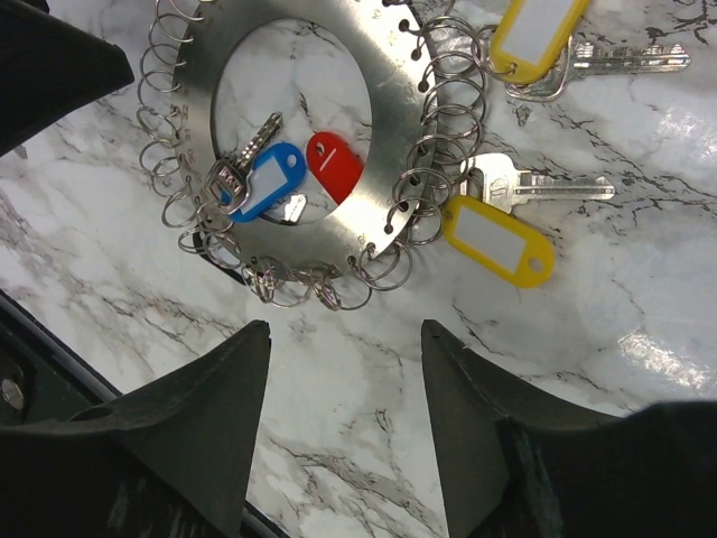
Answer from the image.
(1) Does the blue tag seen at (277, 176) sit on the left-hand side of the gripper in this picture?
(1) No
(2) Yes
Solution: (2)
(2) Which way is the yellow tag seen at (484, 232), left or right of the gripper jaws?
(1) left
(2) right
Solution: (2)
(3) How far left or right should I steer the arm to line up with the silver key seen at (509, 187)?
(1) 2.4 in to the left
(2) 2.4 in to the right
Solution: (2)
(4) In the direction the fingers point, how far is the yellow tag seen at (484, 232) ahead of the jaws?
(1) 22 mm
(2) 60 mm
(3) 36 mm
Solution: (3)
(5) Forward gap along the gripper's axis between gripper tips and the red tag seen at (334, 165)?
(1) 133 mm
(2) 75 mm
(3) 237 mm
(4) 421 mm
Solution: (2)
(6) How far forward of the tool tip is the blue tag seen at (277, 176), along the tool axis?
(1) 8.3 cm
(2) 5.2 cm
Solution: (1)
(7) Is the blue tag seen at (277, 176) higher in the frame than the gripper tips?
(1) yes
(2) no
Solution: (1)
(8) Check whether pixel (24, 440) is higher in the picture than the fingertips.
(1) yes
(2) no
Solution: (2)
